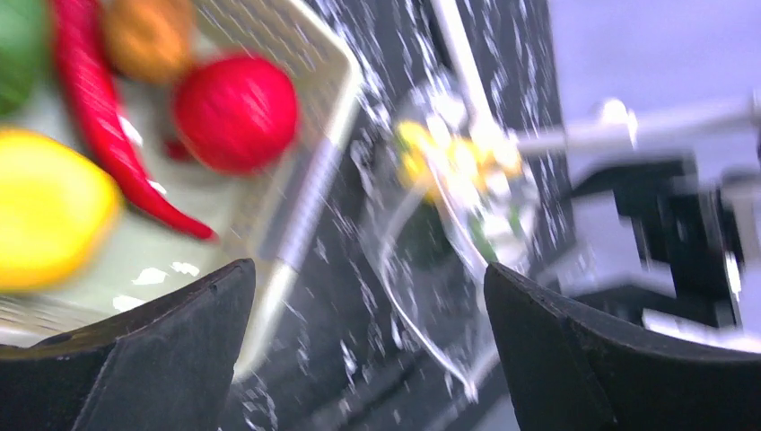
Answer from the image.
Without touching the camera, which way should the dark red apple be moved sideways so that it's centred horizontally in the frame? right
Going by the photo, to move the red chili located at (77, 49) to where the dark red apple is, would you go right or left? right
